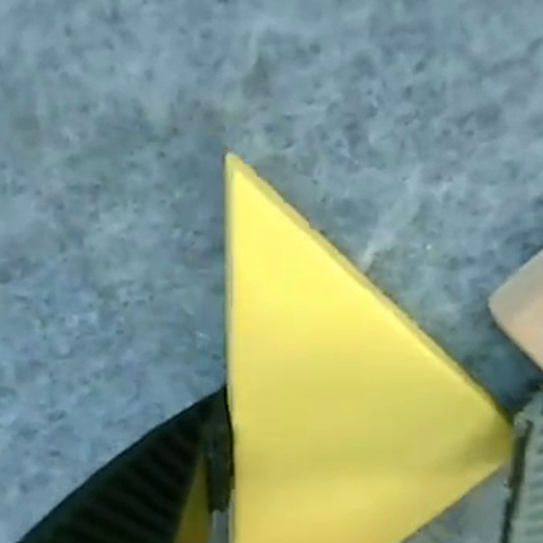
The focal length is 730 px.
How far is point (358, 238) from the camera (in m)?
0.105
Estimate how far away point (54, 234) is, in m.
0.102
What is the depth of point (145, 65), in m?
0.091
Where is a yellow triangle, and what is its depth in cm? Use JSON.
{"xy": [364, 433], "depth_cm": 11.7}
